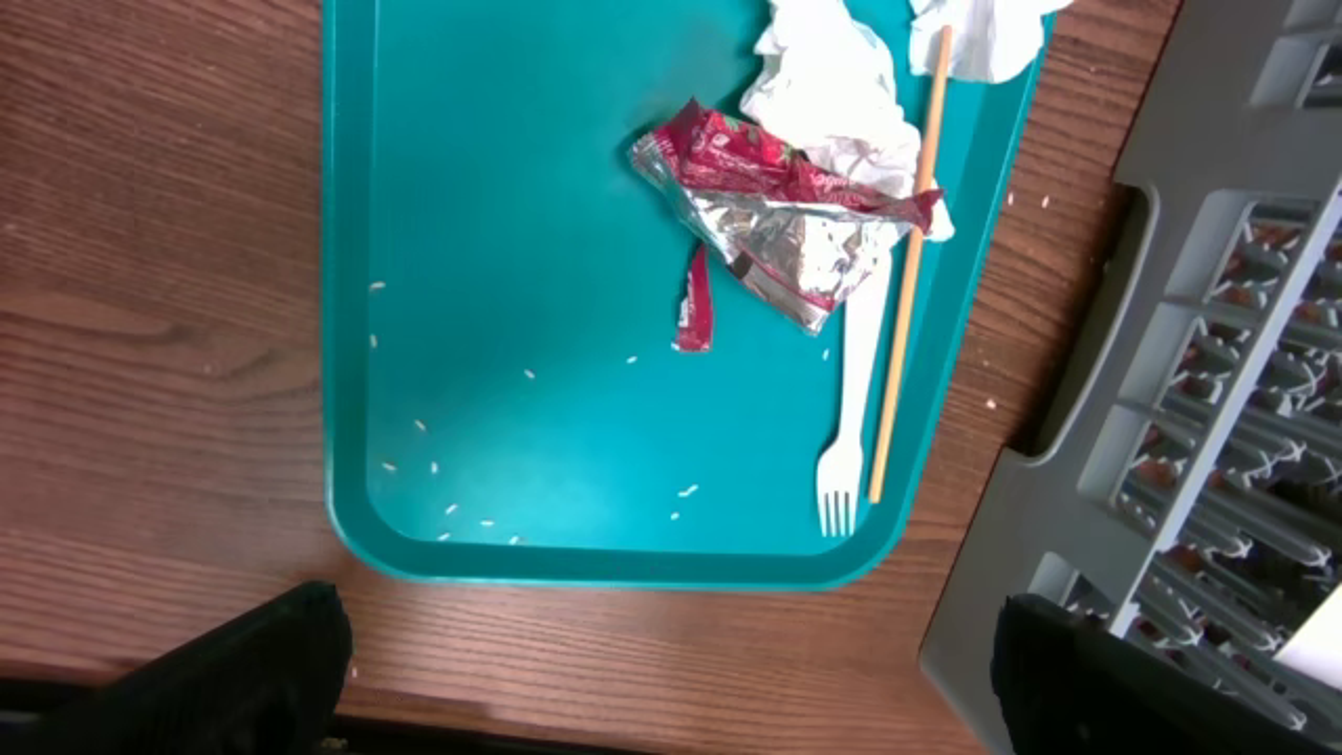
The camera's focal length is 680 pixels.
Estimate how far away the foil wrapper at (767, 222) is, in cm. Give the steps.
Actual span ≈ 11.2 cm
Edges: (645, 178), (875, 262)
Span in pixels = √((875 - 645)² + (262 - 178)²) = 245 px
Distance = focal length · actual span / span in pixels = 680 · 11.2 / 245 = 31.1 cm
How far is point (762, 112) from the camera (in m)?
0.279
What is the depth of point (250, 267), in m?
0.293
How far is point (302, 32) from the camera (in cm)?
26.8
